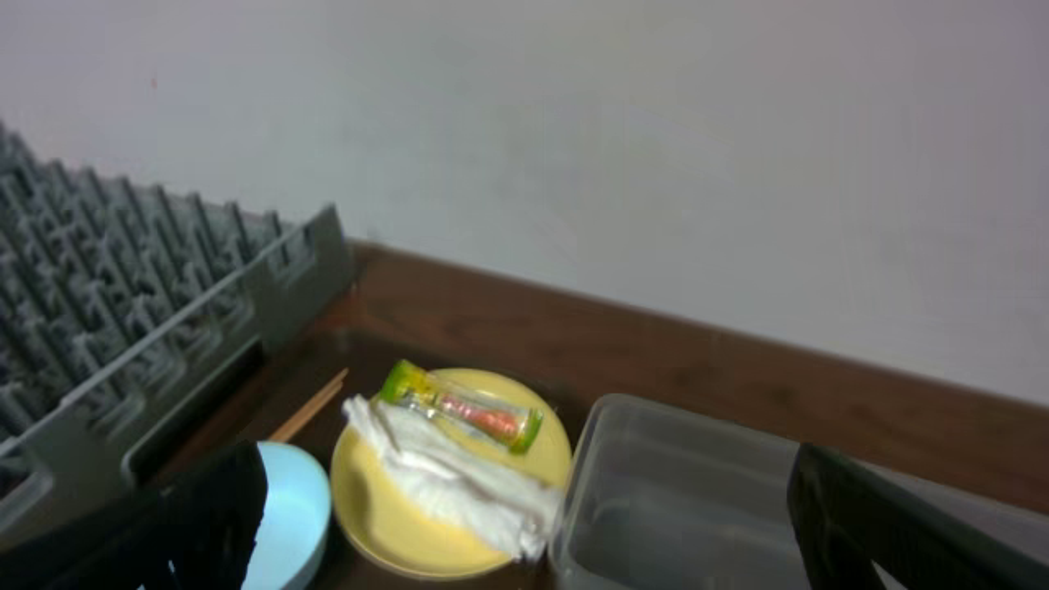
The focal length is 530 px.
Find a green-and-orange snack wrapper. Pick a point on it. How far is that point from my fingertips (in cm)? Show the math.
Where the fingertips would meet: at (518, 488), depth ≈ 9.5 cm
Green-and-orange snack wrapper: at (417, 390), depth ≈ 45.7 cm
Forward = object depth - fingertip depth = 45.7 - 9.5 = 36.2 cm
Right of the fingertips ≈ -8.8 cm
Down from the fingertips ≈ 5.0 cm
Straight-line distance = sqrt(forward^2 + right^2 + down^2) = sqrt(36.2^2 + (-8.8)^2 + 5.0^2) = 37.6 cm
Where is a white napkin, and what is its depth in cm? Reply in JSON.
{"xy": [471, 492], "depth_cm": 37.6}
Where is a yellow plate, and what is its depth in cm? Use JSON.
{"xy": [420, 548], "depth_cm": 37.4}
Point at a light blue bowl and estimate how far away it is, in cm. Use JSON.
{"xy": [292, 530], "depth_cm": 38.1}
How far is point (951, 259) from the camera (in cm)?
46.6
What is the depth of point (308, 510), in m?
0.386
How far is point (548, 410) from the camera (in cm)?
45.7
